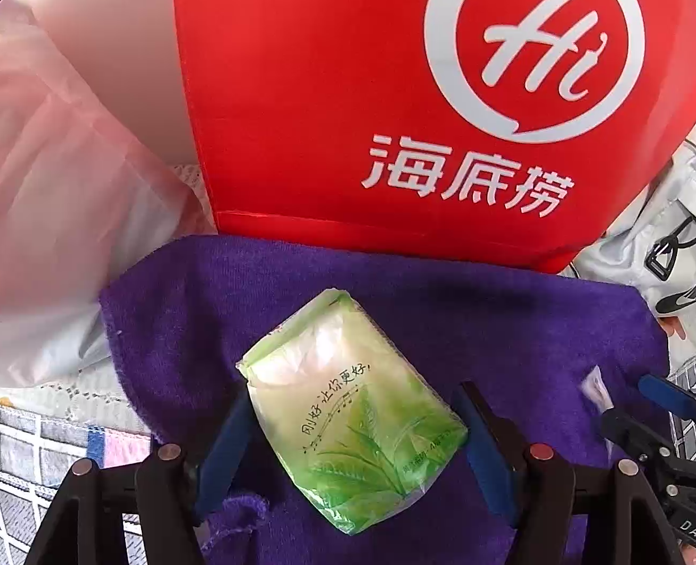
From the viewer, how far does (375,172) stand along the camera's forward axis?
4.77 inches

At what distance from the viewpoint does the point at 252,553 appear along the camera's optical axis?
0.10 m

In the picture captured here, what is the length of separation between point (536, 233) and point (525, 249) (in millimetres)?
14

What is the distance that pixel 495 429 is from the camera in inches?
3.03

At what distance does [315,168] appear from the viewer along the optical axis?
12.0cm

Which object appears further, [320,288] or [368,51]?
[320,288]

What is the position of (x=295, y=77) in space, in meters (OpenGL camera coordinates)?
(-0.016, 0.063, -0.085)

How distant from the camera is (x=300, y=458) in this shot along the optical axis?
0.09 metres

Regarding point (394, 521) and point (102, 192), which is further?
point (394, 521)

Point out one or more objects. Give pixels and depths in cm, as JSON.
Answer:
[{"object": "red paper bag", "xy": [414, 91], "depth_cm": 9.0}, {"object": "purple towel", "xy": [493, 315], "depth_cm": 18.2}, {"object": "green tissue pack", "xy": [355, 426], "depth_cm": 9.3}]

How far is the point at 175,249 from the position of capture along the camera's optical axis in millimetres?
134

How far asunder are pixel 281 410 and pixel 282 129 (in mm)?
96

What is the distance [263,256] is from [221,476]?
3.98 inches

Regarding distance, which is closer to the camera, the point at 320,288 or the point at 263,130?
the point at 263,130

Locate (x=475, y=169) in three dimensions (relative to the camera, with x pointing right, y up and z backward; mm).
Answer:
(50, 45, -118)

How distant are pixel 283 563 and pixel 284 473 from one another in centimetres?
4.7

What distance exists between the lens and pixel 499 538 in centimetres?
12.2

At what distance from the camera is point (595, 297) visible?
0.616 feet
